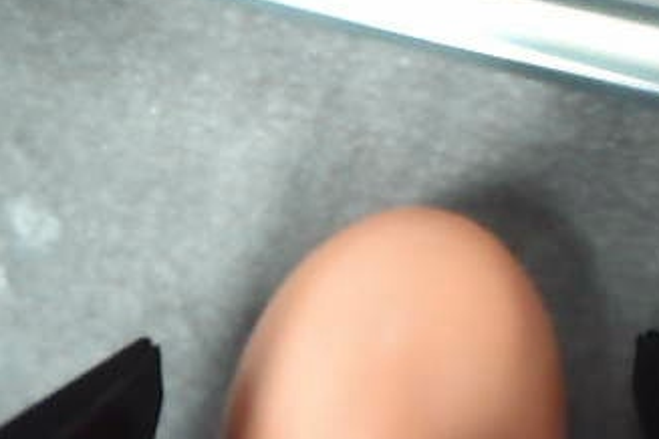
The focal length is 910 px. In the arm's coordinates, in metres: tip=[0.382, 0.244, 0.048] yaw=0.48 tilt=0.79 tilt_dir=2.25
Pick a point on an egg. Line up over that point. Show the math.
Egg: pixel (393, 421)
Spot straight below the gripper: (404, 364)
Offset right in the image ≈ 0.002 m
Offset up in the image ≈ -0.009 m
Image right, in the arm's axes = (cos(yaw), sin(yaw)) = (cos(0.48), sin(0.48)) = (0.887, 0.462)
Image up, in the arm's axes = (-sin(yaw), cos(yaw)) = (-0.462, 0.887)
Move = offset right * image right + offset up * image up = 0.002 * (0.887, 0.462) + (-0.009) * (-0.462, 0.887) = (0.006, -0.007) m
Target = tip + move = (0.382, 0.244) + (0.006, -0.007) = (0.388, 0.237) m
Distance to move = sqrt(0.006^2 + (-0.007)^2) = 0.009 m
Already lined up (within 0.02 m)? 0.009 < 0.02, so yes
